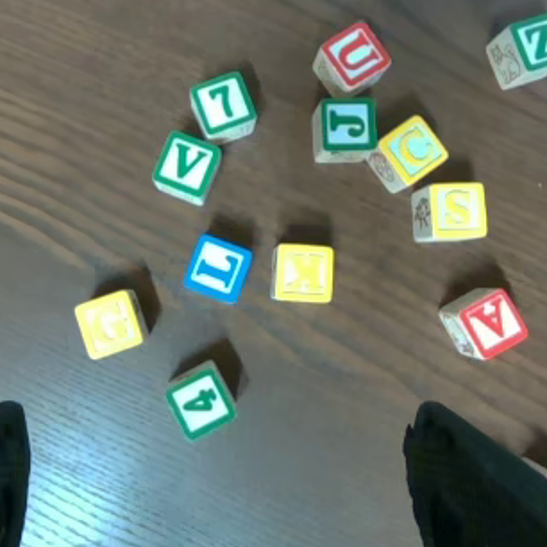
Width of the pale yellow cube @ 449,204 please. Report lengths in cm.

3.7 cm, roughly.

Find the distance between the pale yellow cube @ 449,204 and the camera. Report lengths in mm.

About 316 mm.

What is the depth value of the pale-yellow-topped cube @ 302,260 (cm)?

31.2 cm.

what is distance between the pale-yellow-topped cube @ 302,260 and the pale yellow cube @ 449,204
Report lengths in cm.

Straight line: 8.6 cm.

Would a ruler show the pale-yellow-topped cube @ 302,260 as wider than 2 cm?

Yes

